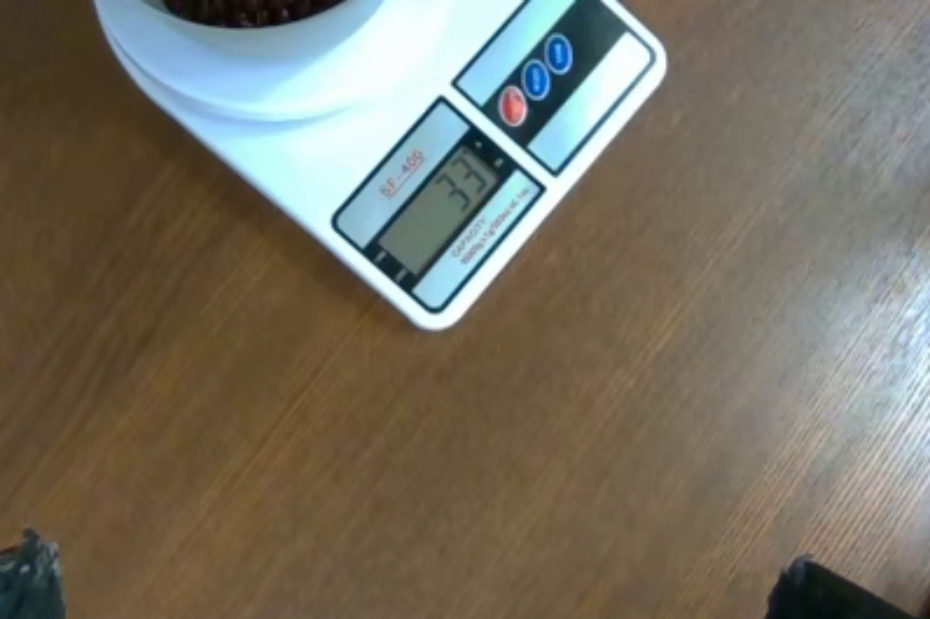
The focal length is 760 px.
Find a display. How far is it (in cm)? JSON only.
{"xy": [463, 183], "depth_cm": 29.8}
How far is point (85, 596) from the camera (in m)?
0.29
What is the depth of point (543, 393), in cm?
30.7
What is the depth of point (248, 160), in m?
0.29
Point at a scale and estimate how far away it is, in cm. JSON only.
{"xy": [417, 136], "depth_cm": 29.6}
